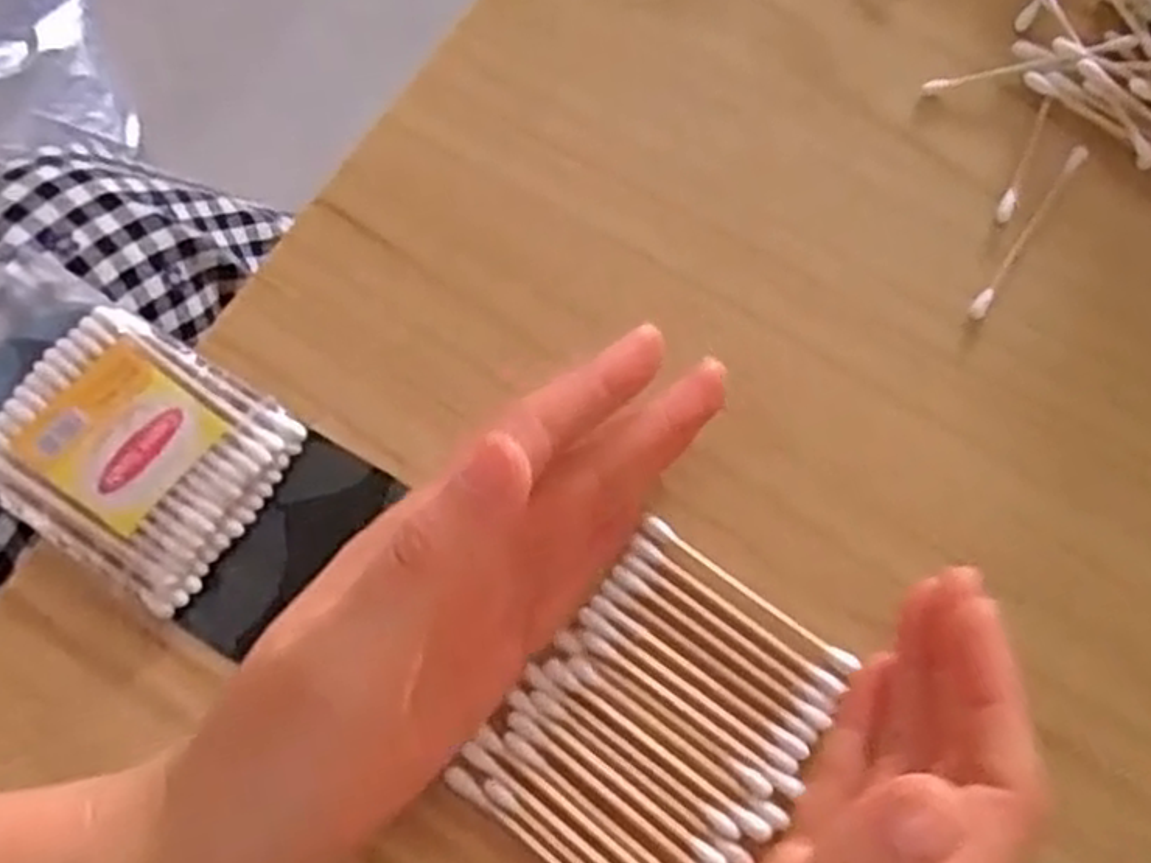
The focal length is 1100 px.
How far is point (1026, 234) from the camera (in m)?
0.341
